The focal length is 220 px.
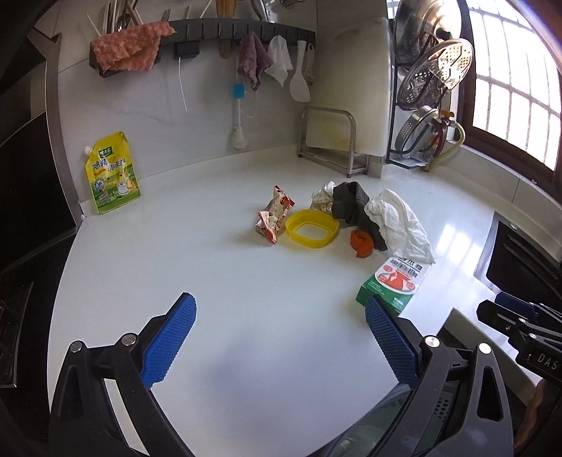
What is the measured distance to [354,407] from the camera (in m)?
0.125

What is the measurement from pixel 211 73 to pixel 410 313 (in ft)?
2.041

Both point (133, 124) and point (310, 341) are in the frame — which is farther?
point (133, 124)

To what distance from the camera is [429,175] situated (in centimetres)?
60.3

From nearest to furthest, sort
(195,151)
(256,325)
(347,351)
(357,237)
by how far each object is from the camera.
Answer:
(347,351)
(256,325)
(357,237)
(195,151)

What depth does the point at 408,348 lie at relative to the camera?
6.4 cm

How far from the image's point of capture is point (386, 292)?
0.630 feet

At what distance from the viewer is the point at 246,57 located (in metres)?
0.357

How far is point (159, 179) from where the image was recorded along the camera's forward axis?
47.2cm

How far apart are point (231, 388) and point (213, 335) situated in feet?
0.188

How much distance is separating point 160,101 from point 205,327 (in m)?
0.500

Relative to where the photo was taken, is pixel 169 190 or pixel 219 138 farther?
pixel 219 138

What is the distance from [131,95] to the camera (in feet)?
1.080

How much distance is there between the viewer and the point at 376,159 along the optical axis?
0.516 metres

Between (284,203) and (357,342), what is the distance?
24.3 cm

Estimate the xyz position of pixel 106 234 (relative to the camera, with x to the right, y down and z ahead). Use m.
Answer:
(-0.342, -0.001, 0.320)

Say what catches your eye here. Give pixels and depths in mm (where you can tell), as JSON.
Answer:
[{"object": "green-and-white carton", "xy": [393, 281], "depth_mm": 203}, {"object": "yellow plastic ring", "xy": [312, 229]}, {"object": "metal board stand", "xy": [330, 140], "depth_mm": 534}, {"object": "red-and-white snack wrapper", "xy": [273, 214]}, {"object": "wall rail", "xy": [246, 32]}, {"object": "orange scrap", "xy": [361, 242], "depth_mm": 270}]

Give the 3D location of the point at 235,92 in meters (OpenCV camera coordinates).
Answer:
(-0.119, -0.367, 0.458)
